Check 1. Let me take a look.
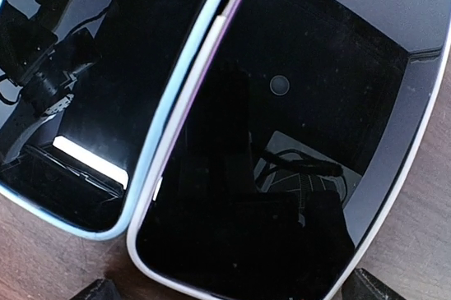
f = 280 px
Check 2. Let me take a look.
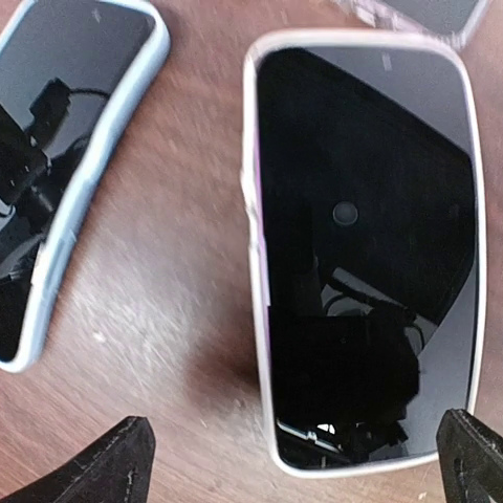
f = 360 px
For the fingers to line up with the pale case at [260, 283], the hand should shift 1.1 cm left.
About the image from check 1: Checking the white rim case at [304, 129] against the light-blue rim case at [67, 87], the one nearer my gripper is the white rim case.
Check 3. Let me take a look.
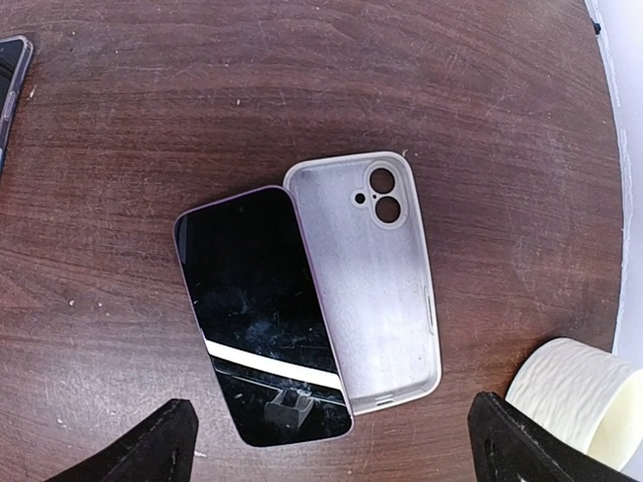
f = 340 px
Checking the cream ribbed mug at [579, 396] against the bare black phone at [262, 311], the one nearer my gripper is the bare black phone.
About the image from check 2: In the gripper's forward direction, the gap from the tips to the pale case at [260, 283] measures 3.9 cm.
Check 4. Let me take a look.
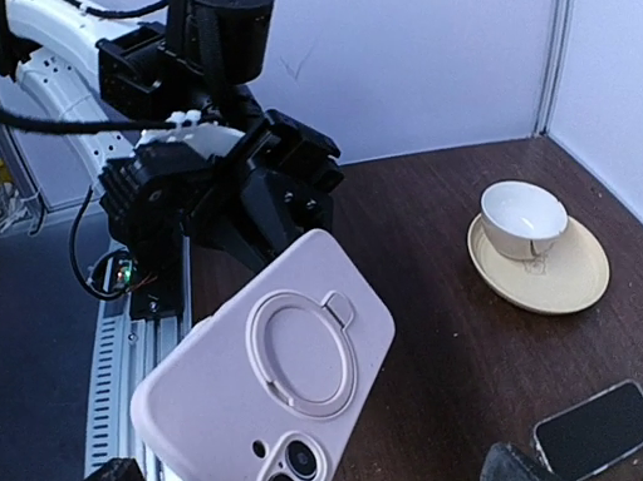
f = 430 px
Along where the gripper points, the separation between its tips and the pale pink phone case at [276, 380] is 6.1 cm.
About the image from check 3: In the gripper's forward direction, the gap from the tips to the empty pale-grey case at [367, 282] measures 10.6 cm.
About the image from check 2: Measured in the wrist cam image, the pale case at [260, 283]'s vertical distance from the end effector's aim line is 3.0 cm up.
